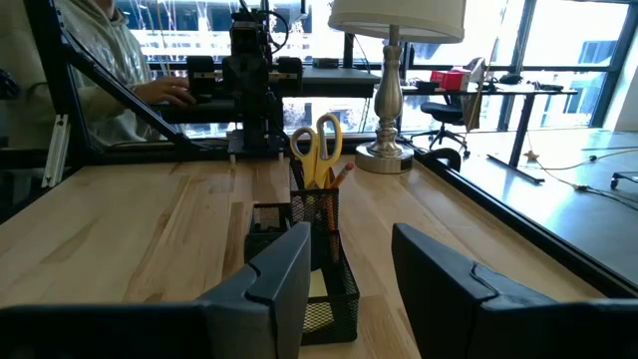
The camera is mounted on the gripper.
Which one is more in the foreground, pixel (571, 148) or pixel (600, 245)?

Pixel (600, 245).

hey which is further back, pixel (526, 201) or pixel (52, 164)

Pixel (526, 201).

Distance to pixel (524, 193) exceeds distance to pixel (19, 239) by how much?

About 2.27m.

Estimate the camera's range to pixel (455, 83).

About 2.53m.

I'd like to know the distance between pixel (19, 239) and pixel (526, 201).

About 2.91m.

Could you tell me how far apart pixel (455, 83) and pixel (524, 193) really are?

About 1.10m.

